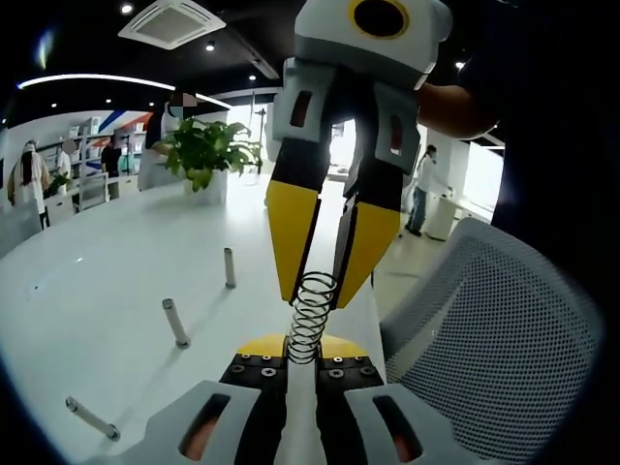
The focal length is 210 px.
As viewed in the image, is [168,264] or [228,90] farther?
[228,90]

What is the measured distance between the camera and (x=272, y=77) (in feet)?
11.236

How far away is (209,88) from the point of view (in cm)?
363.2

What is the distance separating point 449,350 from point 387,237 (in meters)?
0.157

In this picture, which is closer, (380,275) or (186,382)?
(186,382)

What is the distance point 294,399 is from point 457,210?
14.031ft

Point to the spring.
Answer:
(312, 315)

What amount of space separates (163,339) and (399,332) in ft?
0.864

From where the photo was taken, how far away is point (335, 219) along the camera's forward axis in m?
0.614

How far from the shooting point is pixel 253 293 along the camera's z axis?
0.262 m

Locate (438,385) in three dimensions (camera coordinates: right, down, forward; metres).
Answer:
(0.123, 0.134, 0.124)

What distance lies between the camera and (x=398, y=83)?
0.283 feet

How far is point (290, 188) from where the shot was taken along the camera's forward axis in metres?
0.081

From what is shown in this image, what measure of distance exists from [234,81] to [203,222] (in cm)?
496.3

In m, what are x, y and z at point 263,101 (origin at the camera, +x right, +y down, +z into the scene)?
(-1.046, -3.454, 4.180)

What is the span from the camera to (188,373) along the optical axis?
13.4 centimetres

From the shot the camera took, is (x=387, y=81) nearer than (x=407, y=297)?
Yes

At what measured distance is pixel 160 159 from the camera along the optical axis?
1020 millimetres
